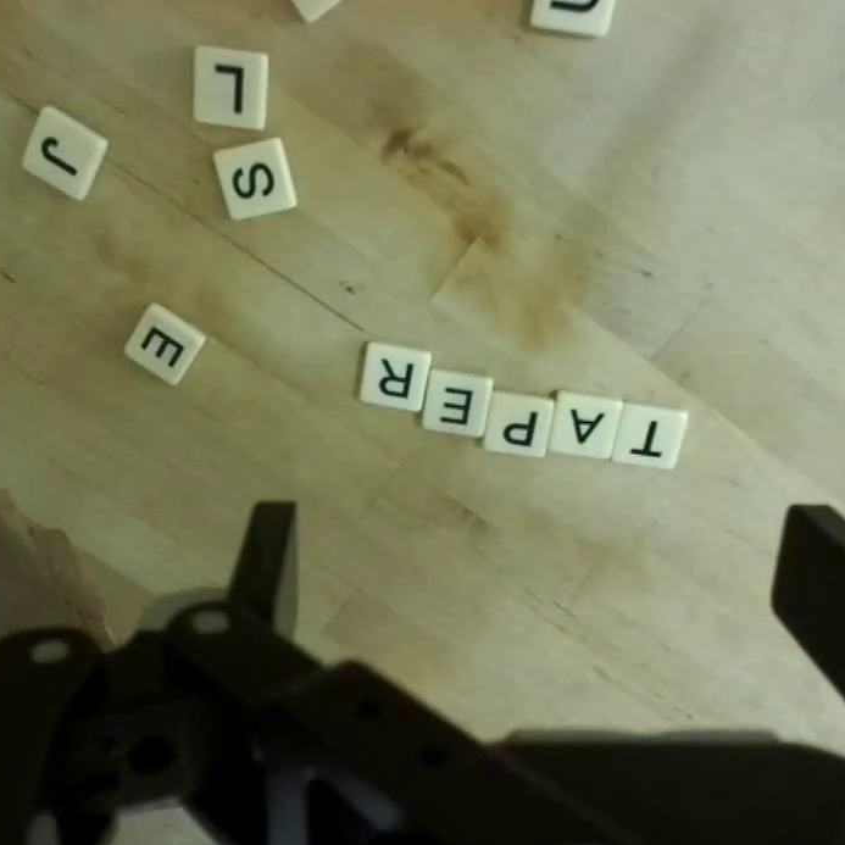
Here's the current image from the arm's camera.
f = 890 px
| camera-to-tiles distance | 10.4in |
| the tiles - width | 0.7in |
